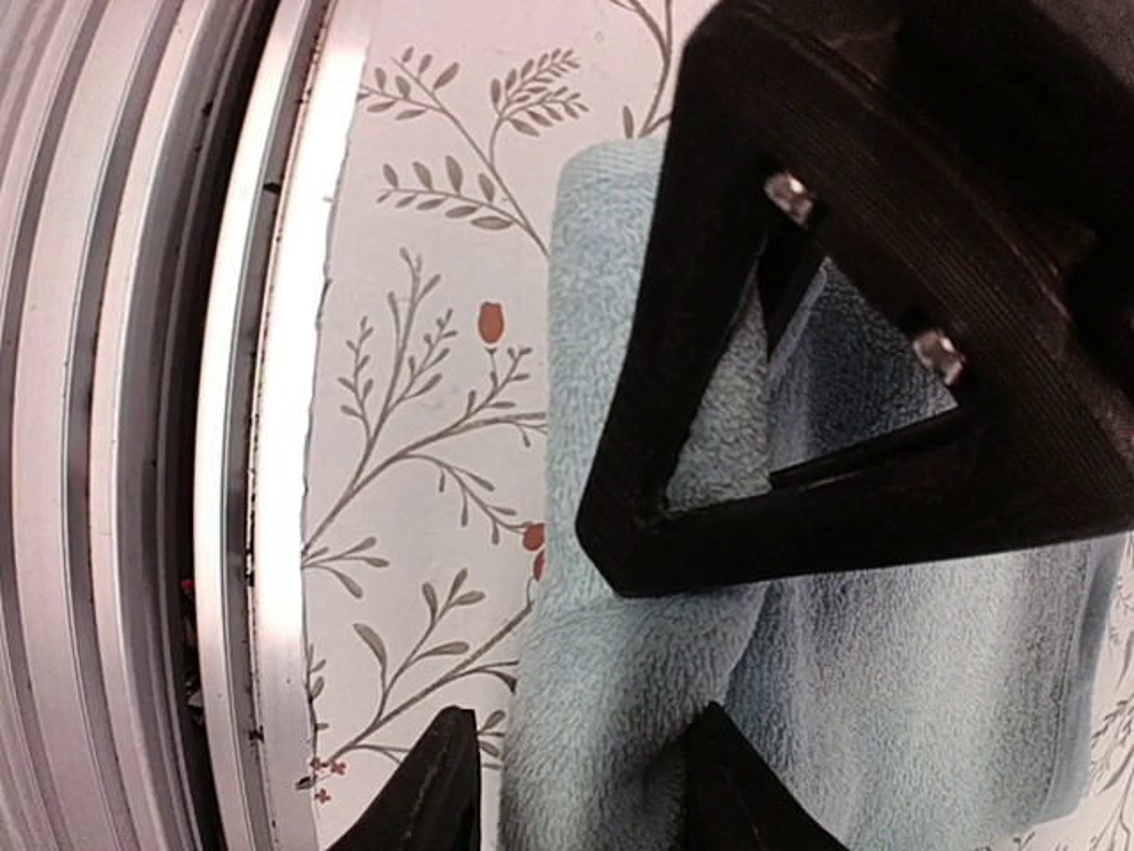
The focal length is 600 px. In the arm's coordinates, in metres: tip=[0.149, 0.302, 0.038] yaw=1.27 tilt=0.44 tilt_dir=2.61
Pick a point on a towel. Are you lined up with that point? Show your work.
Towel: pixel (603, 674)
Spot straight below the gripper: (578, 729)
Gap right in the picture ≈ 0.003 m
Gap up in the picture ≈ 0.014 m
Picture right, in the arm's axes = (cos(yaw), sin(yaw)) = (cos(1.27), sin(1.27)) = (0.296, 0.955)
Picture up, in the arm's axes = (-sin(yaw), cos(yaw)) = (-0.955, 0.296)
Move = gap right × picture right + gap up × picture up = 0.003 × (0.296, 0.955) + 0.014 × (-0.955, 0.296) = (-0.012, 0.007) m
New position = tip + move = (0.149, 0.302) + (-0.012, 0.007) = (0.137, 0.309) m
Distance to move = √((-0.012)² + 0.007²) = 0.014 m
Lined up (within 0.02 m)? 0.014 < 0.02, so yes
